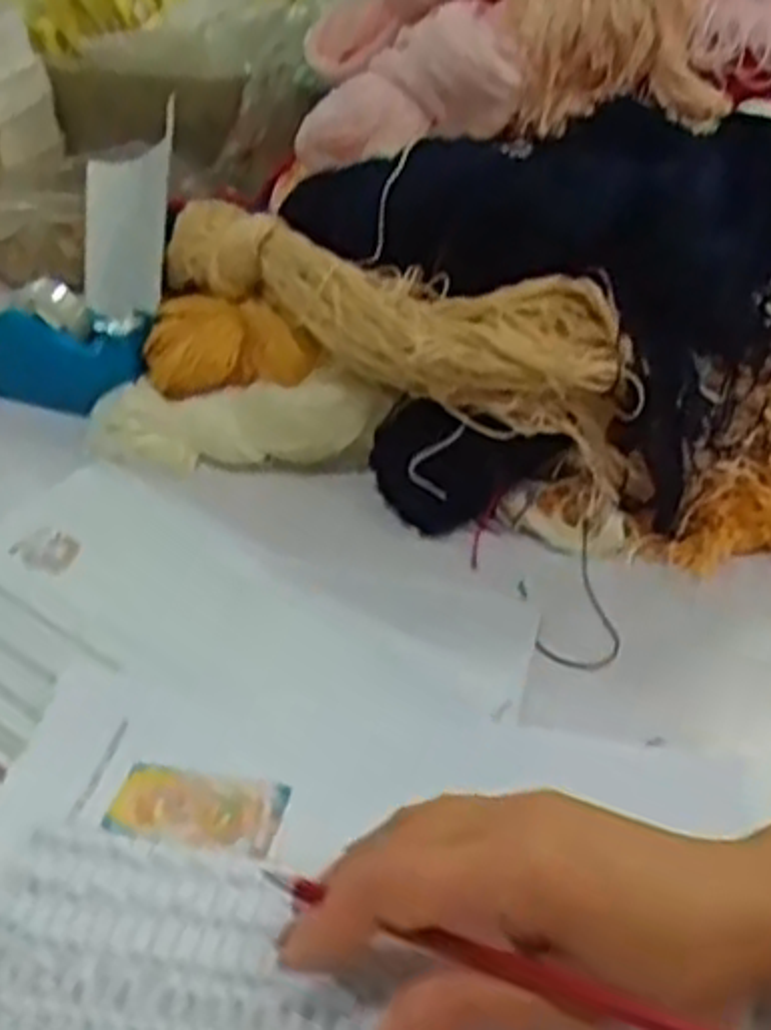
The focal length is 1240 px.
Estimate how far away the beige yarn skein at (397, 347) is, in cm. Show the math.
Opposite edges: (187, 201), (618, 394)
True size ~ 25.5 cm
Apparent size = sqrt((618 - 187)**2 + (394 - 201)**2) = 472 px
Distance = focal length * true size / apparent size = 1240 * 25.5 / 472 = 67.0 cm
